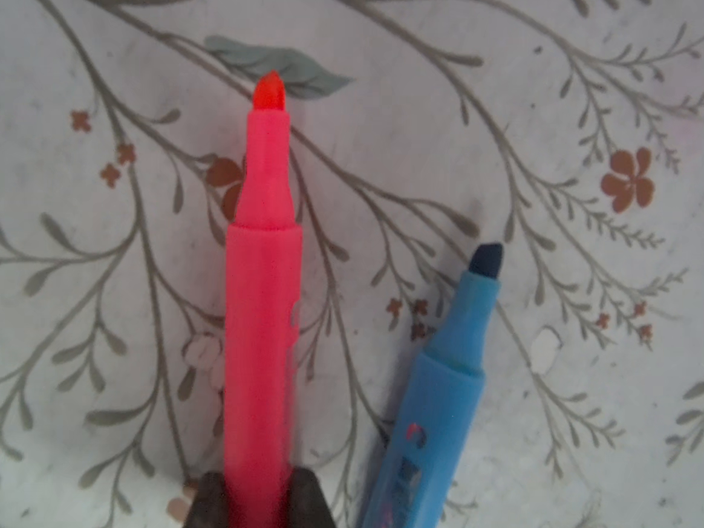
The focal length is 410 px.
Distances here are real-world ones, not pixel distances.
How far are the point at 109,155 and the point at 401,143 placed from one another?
62 mm

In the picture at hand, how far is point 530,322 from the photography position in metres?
0.114

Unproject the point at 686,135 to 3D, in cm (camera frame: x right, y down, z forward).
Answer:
(7.5, -2.8, 11.5)

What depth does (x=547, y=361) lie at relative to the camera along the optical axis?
118 millimetres

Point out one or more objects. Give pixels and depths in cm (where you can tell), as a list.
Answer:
- blue pen (438, 405): 9.6 cm
- pink-red pen (262, 309)

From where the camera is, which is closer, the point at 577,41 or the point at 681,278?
the point at 577,41

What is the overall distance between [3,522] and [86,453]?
0.085ft

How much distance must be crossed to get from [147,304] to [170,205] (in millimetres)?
21

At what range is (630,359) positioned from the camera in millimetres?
126

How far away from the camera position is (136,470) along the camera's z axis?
88 mm

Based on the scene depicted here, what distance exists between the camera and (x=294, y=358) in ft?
0.273

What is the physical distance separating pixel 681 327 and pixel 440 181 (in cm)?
7.9

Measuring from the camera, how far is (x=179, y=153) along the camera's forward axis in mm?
77

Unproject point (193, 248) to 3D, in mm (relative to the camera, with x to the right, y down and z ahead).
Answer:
(-34, -3, 82)

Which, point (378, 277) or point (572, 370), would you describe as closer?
point (378, 277)

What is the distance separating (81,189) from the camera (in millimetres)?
72

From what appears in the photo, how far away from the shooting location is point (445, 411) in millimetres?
96

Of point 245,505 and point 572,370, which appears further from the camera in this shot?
point 572,370
